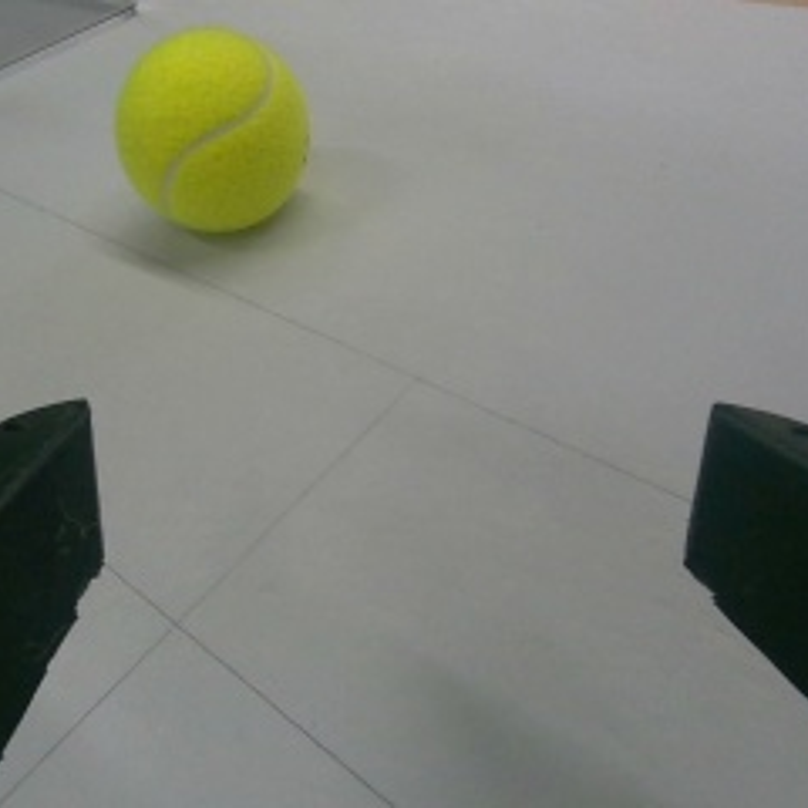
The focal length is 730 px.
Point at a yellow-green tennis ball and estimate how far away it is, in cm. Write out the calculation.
Position in the image: (213, 126)
Edge pixels: (119, 131), (308, 131)
Apparent span = 308 - 119 = 189 px
Actual span: about 6.2 cm
Depth = focal length * actual span / apparent span = 730 * 6.2 / 189 = 23.9 cm
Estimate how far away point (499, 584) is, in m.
0.161
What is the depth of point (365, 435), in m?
0.196
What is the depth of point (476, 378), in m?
0.206
